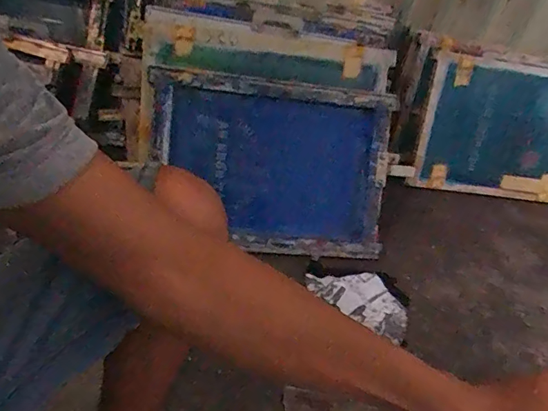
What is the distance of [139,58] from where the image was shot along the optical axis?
98.7 centimetres

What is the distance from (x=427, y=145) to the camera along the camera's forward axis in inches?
53.80

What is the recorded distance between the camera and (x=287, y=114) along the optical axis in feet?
3.290

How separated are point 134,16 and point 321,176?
577 millimetres

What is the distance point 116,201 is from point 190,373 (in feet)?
1.731

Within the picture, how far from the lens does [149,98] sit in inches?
38.33

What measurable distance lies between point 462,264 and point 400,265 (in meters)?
0.157

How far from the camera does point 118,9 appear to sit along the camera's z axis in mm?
1049

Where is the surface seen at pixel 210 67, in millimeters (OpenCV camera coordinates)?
(-136, -299, 972)

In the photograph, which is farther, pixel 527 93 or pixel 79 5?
pixel 527 93

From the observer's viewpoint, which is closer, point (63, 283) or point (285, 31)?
point (63, 283)

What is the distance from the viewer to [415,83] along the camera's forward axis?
1.346m

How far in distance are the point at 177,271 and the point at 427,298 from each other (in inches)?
33.42

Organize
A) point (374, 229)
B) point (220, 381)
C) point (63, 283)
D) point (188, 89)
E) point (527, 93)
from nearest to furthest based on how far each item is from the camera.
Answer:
1. point (63, 283)
2. point (220, 381)
3. point (188, 89)
4. point (374, 229)
5. point (527, 93)

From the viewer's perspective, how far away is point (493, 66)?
1.268 meters

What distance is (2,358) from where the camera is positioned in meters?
0.372

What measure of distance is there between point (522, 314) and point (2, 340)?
3.325 ft

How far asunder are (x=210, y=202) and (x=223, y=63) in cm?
63.4

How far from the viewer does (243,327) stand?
1.104 feet

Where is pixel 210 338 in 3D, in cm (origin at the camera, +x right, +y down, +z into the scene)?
(-4.7, 9.9, 33.6)

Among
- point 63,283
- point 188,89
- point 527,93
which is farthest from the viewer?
point 527,93

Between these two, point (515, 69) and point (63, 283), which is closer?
point (63, 283)

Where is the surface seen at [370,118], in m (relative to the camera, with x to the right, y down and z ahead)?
(0.223, -0.201, 1.035)
